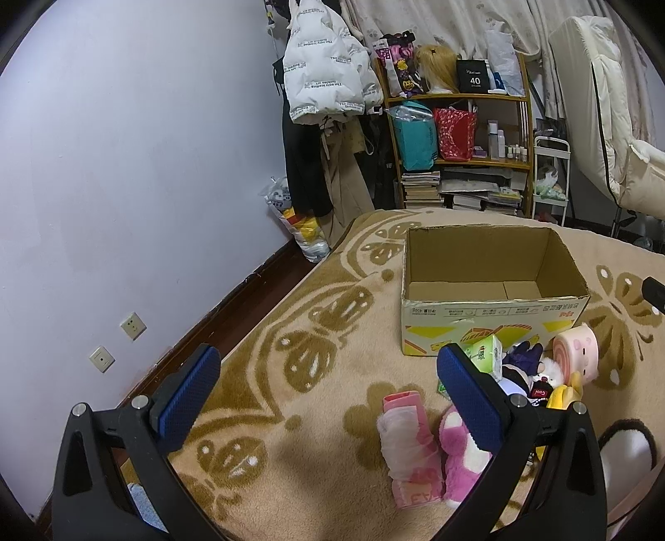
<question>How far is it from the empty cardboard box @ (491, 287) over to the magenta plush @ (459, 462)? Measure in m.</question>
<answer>About 0.290 m, straight-line.</answer>
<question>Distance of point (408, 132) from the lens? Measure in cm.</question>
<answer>Point (408, 132) sits about 97.9 cm away.</answer>
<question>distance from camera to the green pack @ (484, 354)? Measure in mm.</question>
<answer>The camera is 225 mm from the green pack @ (484, 354).</answer>
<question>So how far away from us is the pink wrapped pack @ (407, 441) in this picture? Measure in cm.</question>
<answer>I'd say 20.6 cm.</answer>
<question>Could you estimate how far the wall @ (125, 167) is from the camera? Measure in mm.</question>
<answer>Roughly 670 mm.</answer>
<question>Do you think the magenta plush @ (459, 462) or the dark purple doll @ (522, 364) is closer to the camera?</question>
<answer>The magenta plush is nearer the lens.</answer>
